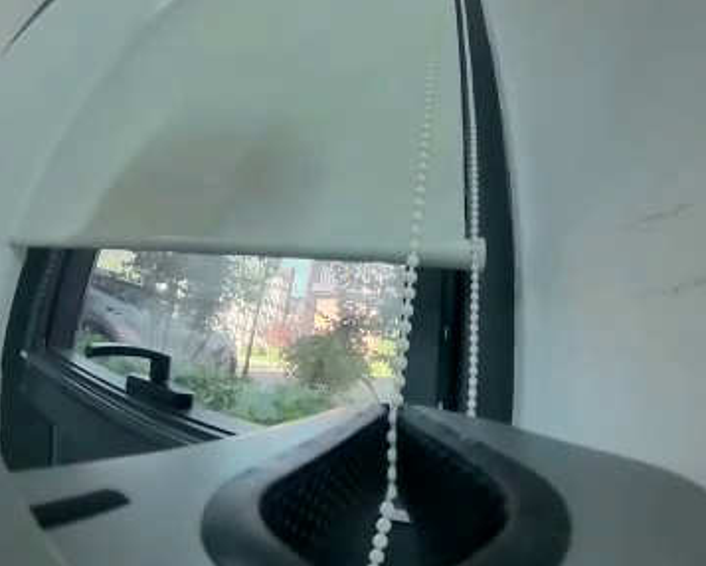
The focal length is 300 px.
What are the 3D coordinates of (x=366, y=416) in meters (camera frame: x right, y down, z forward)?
(0.004, 0.045, 0.097)

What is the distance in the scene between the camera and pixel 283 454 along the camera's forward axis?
2.82 inches

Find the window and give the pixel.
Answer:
(226, 323)

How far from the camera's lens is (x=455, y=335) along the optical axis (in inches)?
9.35

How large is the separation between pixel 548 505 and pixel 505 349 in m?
0.153

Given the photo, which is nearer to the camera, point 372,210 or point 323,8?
point 372,210

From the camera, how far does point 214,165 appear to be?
269mm

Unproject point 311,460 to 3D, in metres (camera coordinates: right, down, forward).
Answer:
(-0.011, 0.045, 0.071)

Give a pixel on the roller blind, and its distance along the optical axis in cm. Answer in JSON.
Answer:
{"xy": [256, 95], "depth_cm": 28.5}

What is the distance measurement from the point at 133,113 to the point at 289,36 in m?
0.236

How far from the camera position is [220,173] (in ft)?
0.868

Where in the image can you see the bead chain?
(412, 260)

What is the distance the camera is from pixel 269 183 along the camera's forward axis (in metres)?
0.249

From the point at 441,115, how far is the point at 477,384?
0.222 metres

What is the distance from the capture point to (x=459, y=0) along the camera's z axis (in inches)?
10.68

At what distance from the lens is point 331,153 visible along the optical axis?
0.245 m

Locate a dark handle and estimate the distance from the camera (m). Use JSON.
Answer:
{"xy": [163, 367], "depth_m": 0.358}

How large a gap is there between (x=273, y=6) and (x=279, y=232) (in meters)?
0.388

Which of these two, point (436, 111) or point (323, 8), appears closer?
point (436, 111)

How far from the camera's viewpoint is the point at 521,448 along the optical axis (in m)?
0.067

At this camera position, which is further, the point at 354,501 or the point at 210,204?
the point at 210,204
